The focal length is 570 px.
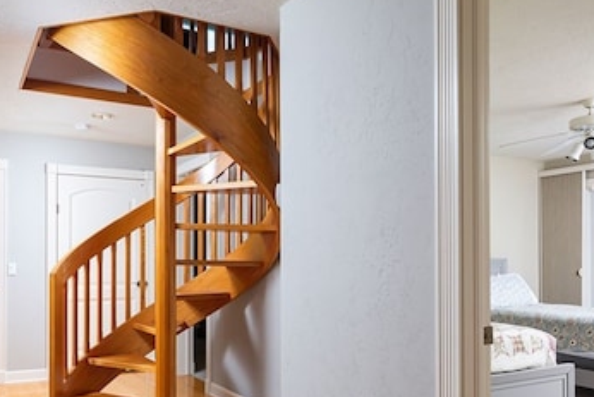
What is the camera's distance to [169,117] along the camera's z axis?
3607 mm

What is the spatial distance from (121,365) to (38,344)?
6.91ft

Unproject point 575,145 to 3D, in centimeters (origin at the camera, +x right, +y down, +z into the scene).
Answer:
(239, -45, 527)

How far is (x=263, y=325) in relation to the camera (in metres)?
4.10

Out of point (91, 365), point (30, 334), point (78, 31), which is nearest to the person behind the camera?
point (78, 31)

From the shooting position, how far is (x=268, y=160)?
3.39 m

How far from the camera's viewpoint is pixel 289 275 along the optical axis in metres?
2.67

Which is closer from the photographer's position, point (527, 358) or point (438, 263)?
point (438, 263)

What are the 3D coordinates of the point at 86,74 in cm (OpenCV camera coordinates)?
(-150, -88, 397)

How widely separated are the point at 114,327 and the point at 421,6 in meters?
2.94

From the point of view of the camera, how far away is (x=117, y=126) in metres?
5.06

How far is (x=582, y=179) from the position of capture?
23.0 ft

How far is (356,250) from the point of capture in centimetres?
225

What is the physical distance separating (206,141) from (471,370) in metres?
2.04

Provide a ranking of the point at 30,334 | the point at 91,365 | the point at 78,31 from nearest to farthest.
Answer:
the point at 78,31 < the point at 91,365 < the point at 30,334

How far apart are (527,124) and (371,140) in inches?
153

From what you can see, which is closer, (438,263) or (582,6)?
(438,263)

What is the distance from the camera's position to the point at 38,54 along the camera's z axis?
12.1 feet

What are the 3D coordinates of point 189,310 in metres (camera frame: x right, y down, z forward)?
(-0.78, 0.80, 3.99)

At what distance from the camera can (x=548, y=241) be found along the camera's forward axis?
24.1 feet

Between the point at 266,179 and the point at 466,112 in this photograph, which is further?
the point at 266,179

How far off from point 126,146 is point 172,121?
2402mm

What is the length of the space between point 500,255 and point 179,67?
5164mm
